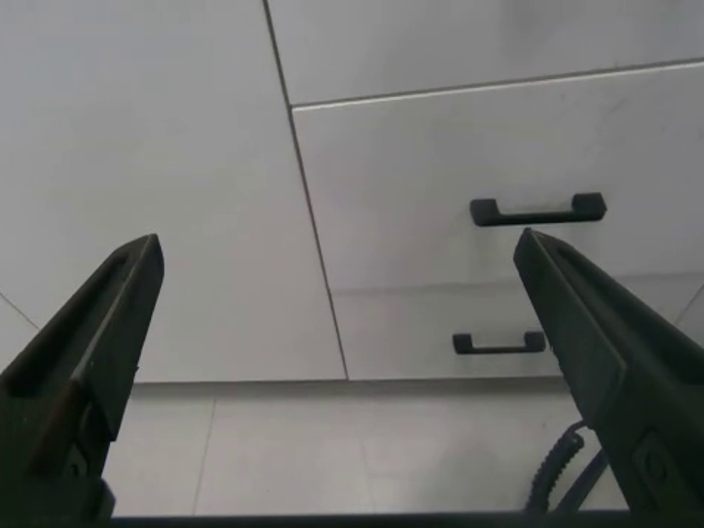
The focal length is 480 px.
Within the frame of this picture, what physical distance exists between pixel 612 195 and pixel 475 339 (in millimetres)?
236

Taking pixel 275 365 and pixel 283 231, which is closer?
pixel 283 231

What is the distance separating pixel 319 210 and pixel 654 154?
257 mm

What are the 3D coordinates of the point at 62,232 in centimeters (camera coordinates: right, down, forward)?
(-26.8, -2.9, 41.2)

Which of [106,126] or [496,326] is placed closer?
[106,126]

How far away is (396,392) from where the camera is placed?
0.776 metres

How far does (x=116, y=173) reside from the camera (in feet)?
1.177

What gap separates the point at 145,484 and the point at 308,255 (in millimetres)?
520

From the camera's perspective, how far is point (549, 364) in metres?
0.624

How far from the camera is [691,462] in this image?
75mm

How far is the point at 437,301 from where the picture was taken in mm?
518

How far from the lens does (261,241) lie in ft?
1.409

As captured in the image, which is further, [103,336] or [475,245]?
[475,245]

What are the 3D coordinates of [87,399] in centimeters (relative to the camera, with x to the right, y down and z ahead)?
(-4.6, 2.4, 7.7)

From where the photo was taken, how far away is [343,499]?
68.2cm

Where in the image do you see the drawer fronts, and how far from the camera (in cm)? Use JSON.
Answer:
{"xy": [500, 147], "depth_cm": 35.5}

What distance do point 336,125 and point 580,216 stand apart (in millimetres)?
214

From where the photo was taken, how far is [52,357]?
0.079m
